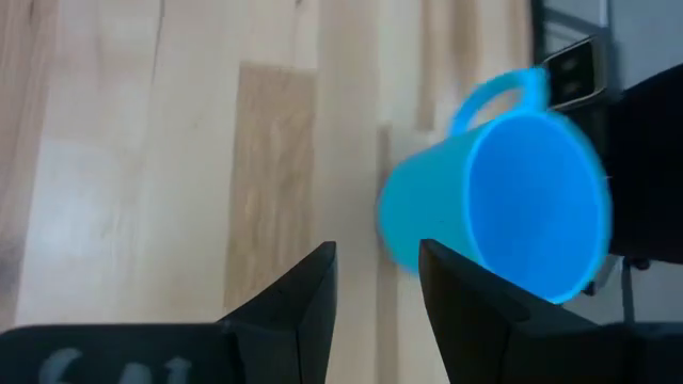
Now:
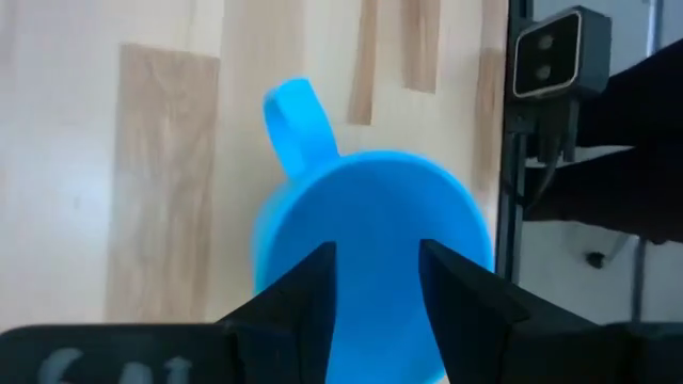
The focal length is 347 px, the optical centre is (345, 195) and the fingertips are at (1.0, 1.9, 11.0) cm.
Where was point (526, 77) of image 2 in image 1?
[555, 92]
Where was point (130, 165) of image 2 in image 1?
[246, 163]
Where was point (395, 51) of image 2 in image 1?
[449, 74]
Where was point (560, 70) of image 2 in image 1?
[585, 85]
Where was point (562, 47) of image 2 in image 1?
[583, 67]
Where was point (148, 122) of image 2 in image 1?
[260, 128]
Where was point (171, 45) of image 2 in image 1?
[279, 63]
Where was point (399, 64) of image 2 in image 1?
[453, 87]
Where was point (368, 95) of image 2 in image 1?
[431, 108]
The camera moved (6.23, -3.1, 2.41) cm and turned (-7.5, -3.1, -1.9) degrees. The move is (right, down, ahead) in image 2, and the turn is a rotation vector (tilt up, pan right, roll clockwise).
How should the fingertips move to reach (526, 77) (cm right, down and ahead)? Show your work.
In image 1: (555, 92)
Lens distortion: small
Without the rotation = (555, 92) rotated by (7.5, 3.1, 1.9) degrees = (597, 44)
Shift in x = 597 - 526 = 71 px
Pixels from centre = 597 - 345 = 252 px
Depth = (focal length × move right - pixels from centre × move ahead) / shift = (347 × 6.23 - 252 × 2.41) / 71 = (2161.81 - 607.32) / 71 = 1554.49 / 71 = 21.9 cm
Right of the camera ≈ 11.6 cm
Down from the camera ≈ -7.5 cm
Offset = (right, down, depth) - fingertips = (11.6, -7.5, 21.9) - (1.0, 1.9, 11.0) = (10.6, -9.4, 10.9) cm
Would closing now pinch that exact spot? no
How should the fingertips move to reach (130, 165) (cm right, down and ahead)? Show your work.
In image 1: (246, 163)
Lens distortion: small
Without the rotation = (246, 163) rotated by (7.5, 3.1, 1.9) degrees = (266, 114)
Shift in x = 266 - 130 = 136 px
Pixels from centre = 266 - 345 = -79 px
Depth = (focal length × move right - pixels from centre × move ahead) / shift = (347 × 6.23 - (-79) × 2.41) / 136 = (2161.81 - (-190.39)) / 136 = 2352.2 / 136 = 17.3 cm
Right of the camera = (x - centre x) × depth / focal length = (130 - 345) × 17.3 / 347 = -10.7 cm
Down from the camera = (y - centre y) × depth / focal length = (165 - 195) × 17.3 / 347 = -1.5 cm
Offset = (right, down, depth) - fingertips = (-10.7, -1.5, 17.3) - (1.0, 1.9, 11.0) = (-11.7, -3.4, 6.3) cm
Would closing now pinch that exact spot? no
